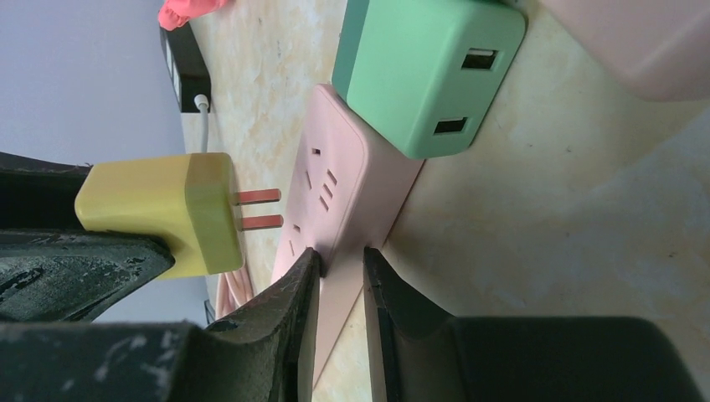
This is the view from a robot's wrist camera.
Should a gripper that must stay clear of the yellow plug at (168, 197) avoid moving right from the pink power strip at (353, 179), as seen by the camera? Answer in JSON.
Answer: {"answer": "no"}
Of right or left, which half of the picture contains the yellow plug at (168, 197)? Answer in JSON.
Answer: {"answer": "left"}
